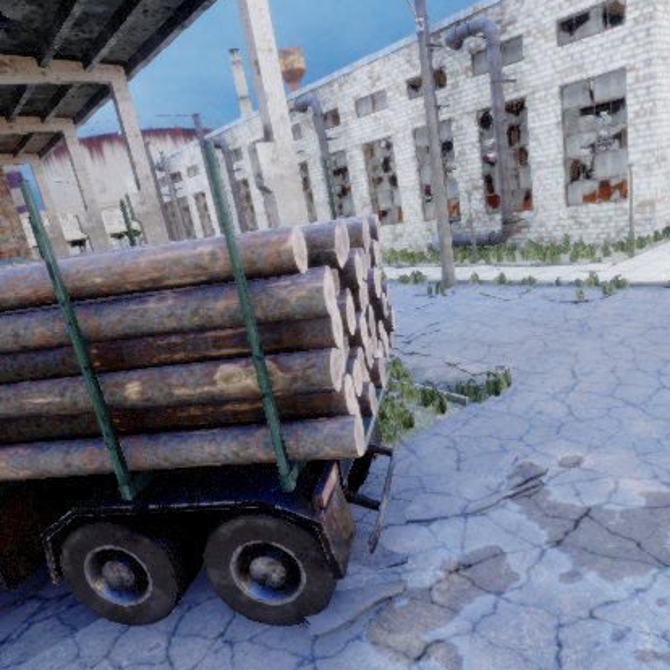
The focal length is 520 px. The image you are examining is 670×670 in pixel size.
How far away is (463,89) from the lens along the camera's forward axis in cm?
2642

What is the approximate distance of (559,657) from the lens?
3961mm

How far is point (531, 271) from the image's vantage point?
19.6 meters

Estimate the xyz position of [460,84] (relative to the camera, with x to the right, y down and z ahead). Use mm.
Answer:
(6439, -12593, 26506)

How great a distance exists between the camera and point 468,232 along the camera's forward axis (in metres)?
28.6

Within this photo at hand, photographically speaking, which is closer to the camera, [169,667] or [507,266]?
[169,667]

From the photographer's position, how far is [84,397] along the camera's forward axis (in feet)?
14.0

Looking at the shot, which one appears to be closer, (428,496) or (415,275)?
(428,496)

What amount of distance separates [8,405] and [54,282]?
129 centimetres

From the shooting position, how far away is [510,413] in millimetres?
8330

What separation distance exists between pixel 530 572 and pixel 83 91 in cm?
1740

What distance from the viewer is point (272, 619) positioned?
192 inches

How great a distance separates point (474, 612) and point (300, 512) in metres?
1.88

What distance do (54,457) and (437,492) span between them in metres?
4.29

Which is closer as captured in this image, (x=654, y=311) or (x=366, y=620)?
(x=366, y=620)

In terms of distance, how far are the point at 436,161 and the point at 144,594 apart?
16.6 metres

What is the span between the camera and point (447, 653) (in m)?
4.22

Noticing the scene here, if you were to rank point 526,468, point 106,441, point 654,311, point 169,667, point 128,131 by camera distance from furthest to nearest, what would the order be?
1. point 128,131
2. point 654,311
3. point 526,468
4. point 169,667
5. point 106,441

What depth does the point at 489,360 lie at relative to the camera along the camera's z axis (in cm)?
1098

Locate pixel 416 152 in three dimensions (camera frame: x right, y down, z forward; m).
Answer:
(4.81, -10.42, 30.15)

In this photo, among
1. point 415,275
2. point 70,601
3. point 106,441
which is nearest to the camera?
point 106,441

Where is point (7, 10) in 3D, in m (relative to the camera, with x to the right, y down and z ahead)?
(-6.23, -6.18, 10.59)

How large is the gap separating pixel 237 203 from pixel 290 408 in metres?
44.0
